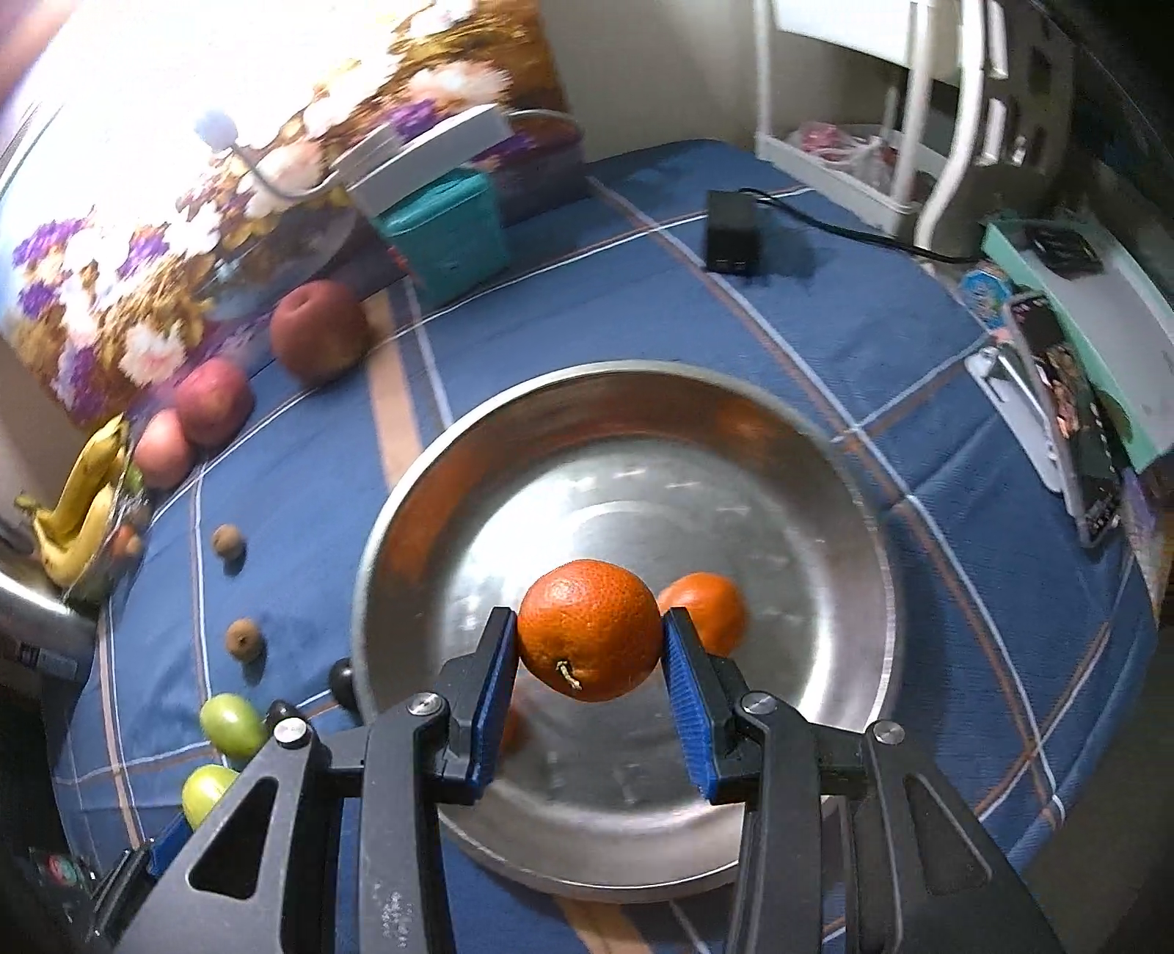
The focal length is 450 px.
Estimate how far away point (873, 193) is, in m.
0.301
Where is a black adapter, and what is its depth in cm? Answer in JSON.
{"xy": [731, 213], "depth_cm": 24.7}
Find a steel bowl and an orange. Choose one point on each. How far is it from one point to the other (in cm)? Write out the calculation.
Steel bowl: at (666, 472), depth ≈ 21.8 cm
Orange: at (588, 621), depth ≈ 10.2 cm
Difference across the image ≈ 5.8 cm
Depth difference = 21.8 − 10.2 = 11.6 cm
Straight-line distance = √(difference across the image² + depth difference²) = √(5.8² + 11.6²) = 13.0 cm
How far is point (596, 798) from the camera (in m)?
0.162
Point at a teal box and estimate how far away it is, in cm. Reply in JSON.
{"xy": [446, 227], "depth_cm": 25.3}
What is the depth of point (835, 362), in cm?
23.1
